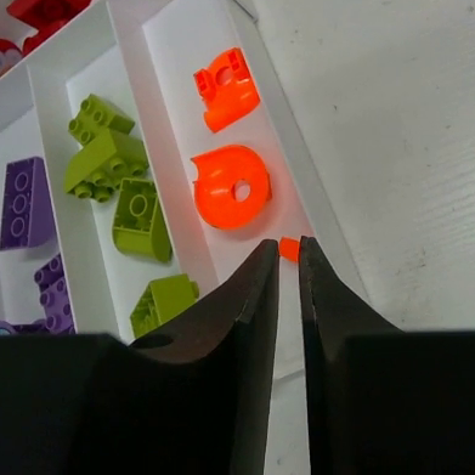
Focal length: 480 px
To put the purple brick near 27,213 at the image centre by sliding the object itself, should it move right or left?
right

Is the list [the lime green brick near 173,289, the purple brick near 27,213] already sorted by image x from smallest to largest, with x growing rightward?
no

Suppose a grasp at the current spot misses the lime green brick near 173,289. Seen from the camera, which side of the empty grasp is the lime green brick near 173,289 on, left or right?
left

